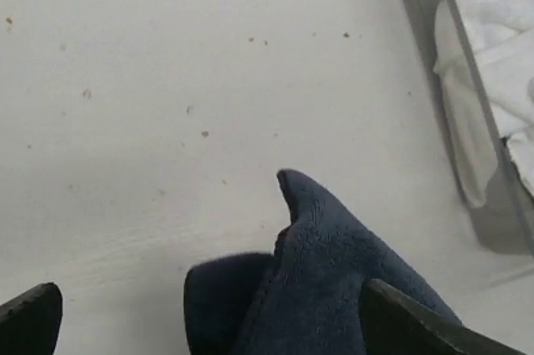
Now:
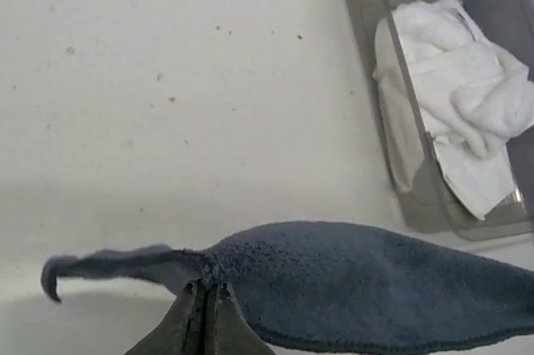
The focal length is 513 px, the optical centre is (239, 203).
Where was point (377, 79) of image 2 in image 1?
[439, 74]
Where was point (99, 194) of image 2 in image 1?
[131, 257]
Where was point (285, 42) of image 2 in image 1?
[330, 44]
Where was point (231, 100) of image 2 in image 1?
[272, 124]
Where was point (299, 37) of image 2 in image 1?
[346, 35]
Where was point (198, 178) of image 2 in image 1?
[241, 223]
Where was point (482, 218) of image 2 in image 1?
out of view
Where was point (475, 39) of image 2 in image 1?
out of view
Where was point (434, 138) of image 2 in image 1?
[509, 137]
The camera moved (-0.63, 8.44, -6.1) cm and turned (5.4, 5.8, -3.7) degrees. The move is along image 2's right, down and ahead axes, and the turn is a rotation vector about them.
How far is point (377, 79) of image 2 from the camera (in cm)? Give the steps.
Match in image 1: (439, 74)
Lens distortion: small
Without the rotation = (439, 74) rotated by (-5.4, -5.8, 3.7) degrees = (384, 139)
Shift in y = 139 − 79 = 60 px
Pixels from centre = 139 − 203 = -64 px
Depth = (focal length × move down − pixels from centre × move ahead) ÷ shift = (513 × 8.44 − (-64) × (-6.1)) ÷ 60 = (4329.72 − 390.4) ÷ 60 = 3939.32 ÷ 60 = 65.7 cm
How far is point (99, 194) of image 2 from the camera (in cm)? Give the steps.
Match in image 1: (131, 257)
Lens distortion: small
Without the rotation = (131, 257) rotated by (-5.4, -5.8, 3.7) degrees = (68, 300)
Shift in y = 300 − 194 = 106 px
Pixels from centre = 300 − 203 = 97 px
Depth = (focal length × move down − pixels from centre × move ahead) ÷ shift = (513 × 8.44 − 97 × (-6.1)) ÷ 106 = (4329.72 − (-591.7)) ÷ 106 = 4921.42 ÷ 106 = 46.4 cm
